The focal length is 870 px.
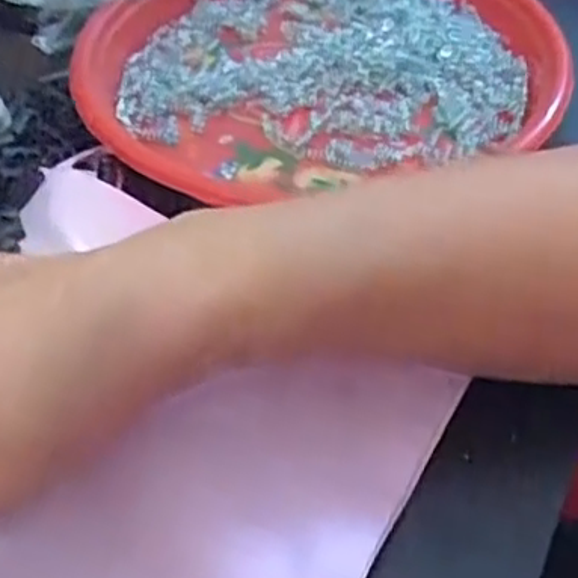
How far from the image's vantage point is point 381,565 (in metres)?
0.281

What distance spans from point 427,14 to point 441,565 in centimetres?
30.0

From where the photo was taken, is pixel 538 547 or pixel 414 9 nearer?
pixel 538 547

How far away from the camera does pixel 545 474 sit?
0.949 feet

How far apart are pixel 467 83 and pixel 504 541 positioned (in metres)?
0.238

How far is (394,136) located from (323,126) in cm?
3.5

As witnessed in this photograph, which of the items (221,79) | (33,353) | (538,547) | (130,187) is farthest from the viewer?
(221,79)

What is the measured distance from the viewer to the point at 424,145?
1.319ft

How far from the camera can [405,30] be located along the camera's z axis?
0.451 meters

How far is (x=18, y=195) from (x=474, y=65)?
0.754ft

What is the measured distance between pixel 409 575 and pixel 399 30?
0.934 ft

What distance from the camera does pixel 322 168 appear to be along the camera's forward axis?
0.398 metres

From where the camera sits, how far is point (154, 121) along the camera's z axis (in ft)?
1.395

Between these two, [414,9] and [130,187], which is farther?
[414,9]

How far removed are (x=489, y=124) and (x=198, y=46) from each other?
6.40 inches

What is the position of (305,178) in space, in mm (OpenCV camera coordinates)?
(8, -51, 396)

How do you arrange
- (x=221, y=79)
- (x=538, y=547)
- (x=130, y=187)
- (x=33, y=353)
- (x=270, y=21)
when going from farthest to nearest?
(x=270, y=21) → (x=221, y=79) → (x=130, y=187) → (x=538, y=547) → (x=33, y=353)

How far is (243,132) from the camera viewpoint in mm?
421

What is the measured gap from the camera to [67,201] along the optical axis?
0.397 m

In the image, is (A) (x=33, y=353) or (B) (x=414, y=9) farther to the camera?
(B) (x=414, y=9)

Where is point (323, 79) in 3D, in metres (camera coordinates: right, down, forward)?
(0.018, -0.107, 0.439)

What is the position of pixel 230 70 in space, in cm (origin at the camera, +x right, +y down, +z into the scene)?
(-2.9, -11.1, 44.2)

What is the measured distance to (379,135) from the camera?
1.346ft
